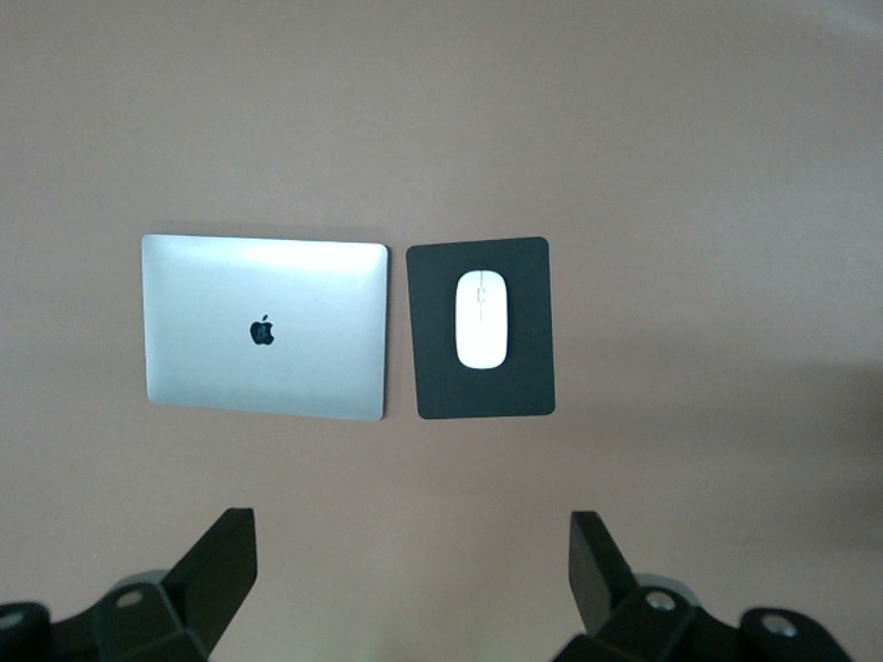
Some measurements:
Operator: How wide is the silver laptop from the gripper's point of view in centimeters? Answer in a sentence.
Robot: It measures about 21cm.
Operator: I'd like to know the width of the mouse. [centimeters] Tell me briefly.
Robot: Around 6cm, I'd say.
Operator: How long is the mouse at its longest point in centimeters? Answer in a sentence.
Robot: I'd say 11cm.
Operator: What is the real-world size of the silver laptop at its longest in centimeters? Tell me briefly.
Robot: around 31cm
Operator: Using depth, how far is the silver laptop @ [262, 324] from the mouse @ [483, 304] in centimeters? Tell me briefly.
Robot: Approximately 27cm.
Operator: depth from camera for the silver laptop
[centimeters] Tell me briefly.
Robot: Around 64cm.
